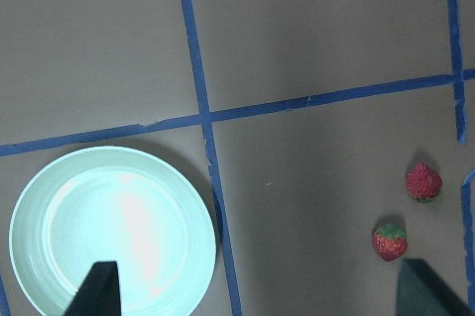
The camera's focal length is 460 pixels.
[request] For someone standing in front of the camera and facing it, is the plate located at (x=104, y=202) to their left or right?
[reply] right
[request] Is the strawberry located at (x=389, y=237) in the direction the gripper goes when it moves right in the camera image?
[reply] yes
